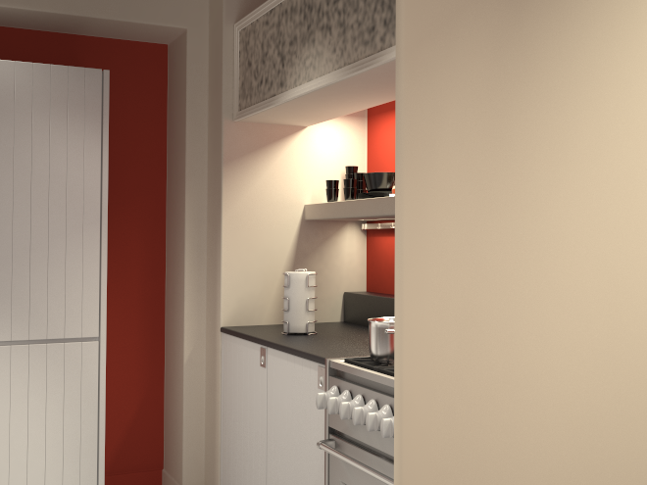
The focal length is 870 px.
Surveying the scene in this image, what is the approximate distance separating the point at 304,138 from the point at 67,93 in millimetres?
1218

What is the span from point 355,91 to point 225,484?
2108mm

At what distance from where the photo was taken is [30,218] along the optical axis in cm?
412

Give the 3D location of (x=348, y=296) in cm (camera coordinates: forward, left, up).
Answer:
(472, -14, -29)

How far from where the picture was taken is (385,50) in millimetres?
2973

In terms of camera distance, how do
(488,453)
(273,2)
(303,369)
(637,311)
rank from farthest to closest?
(273,2)
(303,369)
(488,453)
(637,311)

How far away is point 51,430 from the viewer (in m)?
4.16

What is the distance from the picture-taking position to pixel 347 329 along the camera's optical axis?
170 inches

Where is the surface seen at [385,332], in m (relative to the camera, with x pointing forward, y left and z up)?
(3.07, -0.22, -0.32)

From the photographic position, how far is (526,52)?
0.89 feet

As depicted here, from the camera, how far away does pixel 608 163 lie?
235 millimetres

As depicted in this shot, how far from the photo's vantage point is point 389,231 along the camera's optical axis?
4.58 meters

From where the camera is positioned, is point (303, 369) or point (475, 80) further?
point (303, 369)

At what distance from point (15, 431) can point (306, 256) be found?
64.3 inches

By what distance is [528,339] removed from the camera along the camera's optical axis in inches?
10.6

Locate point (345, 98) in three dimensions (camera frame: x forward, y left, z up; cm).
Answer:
(375, -10, 62)

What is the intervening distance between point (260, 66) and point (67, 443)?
1.99 meters

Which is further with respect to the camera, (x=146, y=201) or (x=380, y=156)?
(x=146, y=201)

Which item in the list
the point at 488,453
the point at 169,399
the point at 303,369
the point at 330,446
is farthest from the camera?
the point at 169,399

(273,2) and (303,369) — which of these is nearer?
(303,369)

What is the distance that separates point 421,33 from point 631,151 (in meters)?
0.13

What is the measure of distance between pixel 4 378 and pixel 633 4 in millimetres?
4196

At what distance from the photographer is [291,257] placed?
4656 mm
